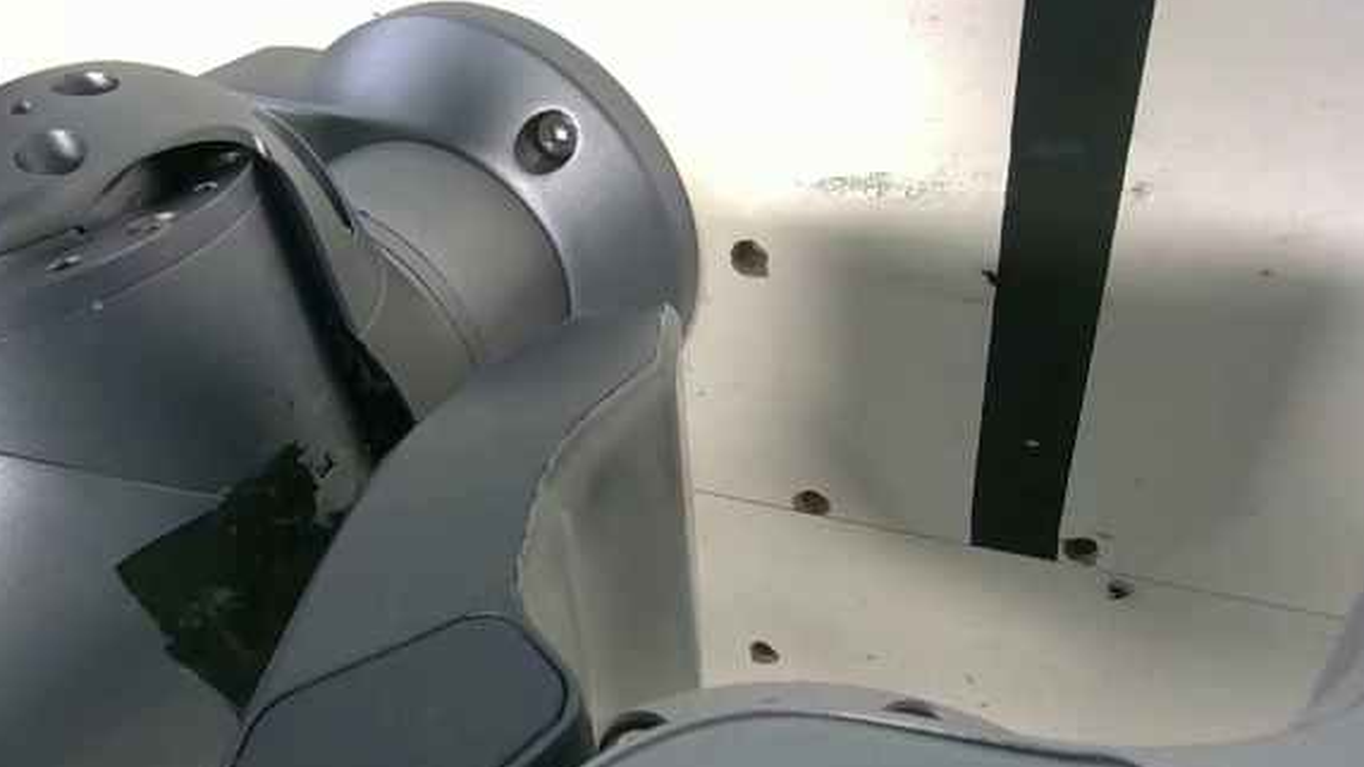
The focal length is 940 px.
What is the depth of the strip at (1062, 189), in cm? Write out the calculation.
Real size ≈ 2.0 cm
Endpoints: (1006, 179), (1119, 199)
Size in the image = √((1119 - 1006)² + (199 - 179)²) = 115 px
Depth = focal length × real size / size in the image = 940 × 2.0 / 115 = 16.3 cm
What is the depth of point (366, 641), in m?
0.074
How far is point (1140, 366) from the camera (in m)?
0.186
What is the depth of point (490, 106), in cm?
18.9
